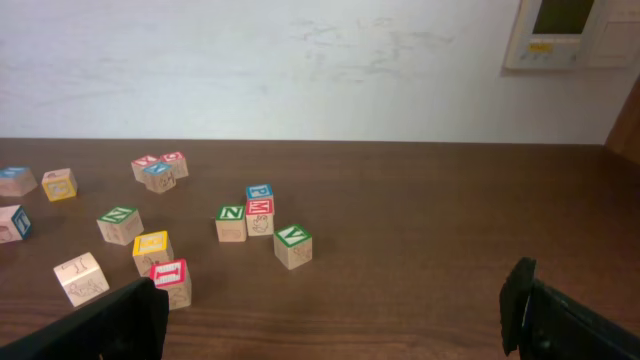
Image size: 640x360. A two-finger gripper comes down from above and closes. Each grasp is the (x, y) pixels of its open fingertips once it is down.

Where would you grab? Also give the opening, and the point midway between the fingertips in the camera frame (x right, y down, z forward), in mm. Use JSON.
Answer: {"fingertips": [[42, 315], [116, 259]], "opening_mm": 73, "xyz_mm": [-221, 100, 304]}

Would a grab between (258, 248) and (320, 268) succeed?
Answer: Yes

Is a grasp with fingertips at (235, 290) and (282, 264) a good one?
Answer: No

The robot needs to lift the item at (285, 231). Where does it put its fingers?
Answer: [[262, 250], [324, 255]]

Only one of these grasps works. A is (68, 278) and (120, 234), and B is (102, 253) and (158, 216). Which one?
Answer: B

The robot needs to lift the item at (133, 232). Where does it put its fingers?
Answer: [[89, 243], [154, 224]]

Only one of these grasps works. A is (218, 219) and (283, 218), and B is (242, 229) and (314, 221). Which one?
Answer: A

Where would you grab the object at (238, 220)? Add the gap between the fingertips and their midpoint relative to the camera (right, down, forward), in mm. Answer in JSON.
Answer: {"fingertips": [[212, 222], [282, 213]], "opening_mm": 85, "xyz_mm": [-85, 48, 399]}

